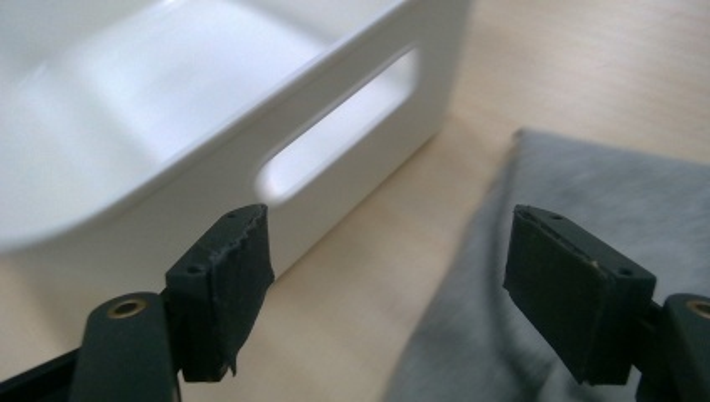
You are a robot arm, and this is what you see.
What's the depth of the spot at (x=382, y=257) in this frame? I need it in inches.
Depth: 6.6 inches.
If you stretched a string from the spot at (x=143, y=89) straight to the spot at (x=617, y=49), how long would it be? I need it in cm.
Roughly 30.9 centimetres.
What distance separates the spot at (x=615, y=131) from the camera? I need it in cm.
It's about 19.0 centimetres away.
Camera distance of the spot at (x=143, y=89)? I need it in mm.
251 millimetres from the camera.
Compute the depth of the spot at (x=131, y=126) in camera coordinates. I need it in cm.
About 23.6 centimetres from the camera.
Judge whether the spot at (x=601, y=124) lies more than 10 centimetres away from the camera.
yes
